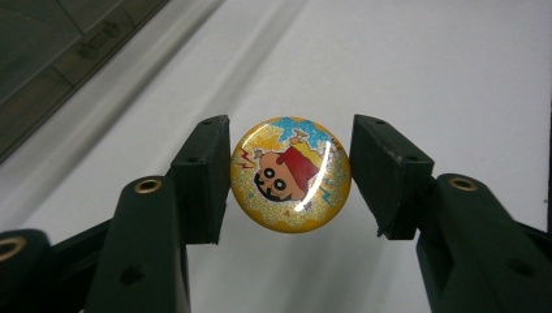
[request] The white table cover at column 418, row 78 vs the surface at column 524, row 211, which is nearer the lens?
[reply] The surface at column 524, row 211.
[request] Which lies at the greater depth: the surface at column 94, row 51 or the surface at column 25, row 176?
[reply] The surface at column 94, row 51.
[request] Could you check if the surface at column 417, row 219 is closer to the camera than 170 millimetres? Reply YES or NO.
[reply] YES.
[request] Tell me the distance from the viewpoint to the surface at column 55, row 35. Answer in millimeters.
[reply] Around 185 millimetres.
[request] The surface at column 115, row 46 nearer to the lens than the surface at column 389, row 223? Reply YES or NO.
[reply] NO.
